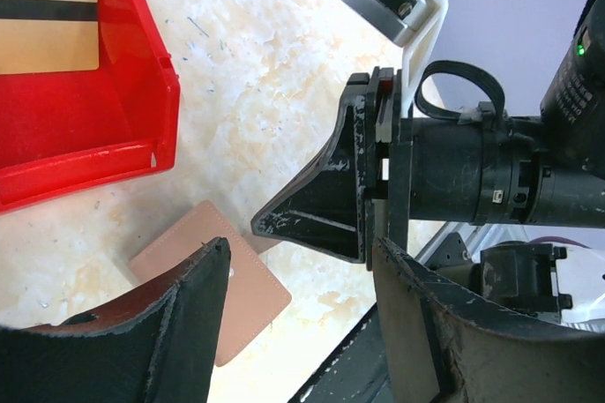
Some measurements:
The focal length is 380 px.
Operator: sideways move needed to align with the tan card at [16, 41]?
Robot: 178 millimetres to the left
